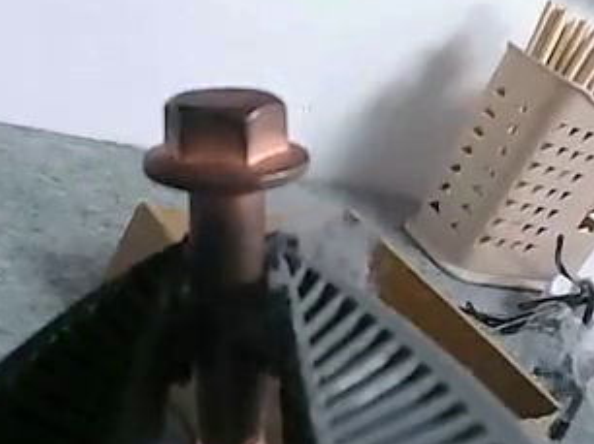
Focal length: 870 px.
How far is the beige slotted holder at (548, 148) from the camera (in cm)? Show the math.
True size: about 15.9 cm
Edge pixels: (483, 282), (591, 93)
Size in the image = sqrt((591 - 483)^2 + (282 - 93)^2) = 218 px
Distance from the camera = focal length * true size / size in the image = 870 * 15.9 / 218 = 63.5 cm
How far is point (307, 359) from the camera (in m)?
0.098
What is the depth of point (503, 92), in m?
0.640
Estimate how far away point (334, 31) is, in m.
0.603
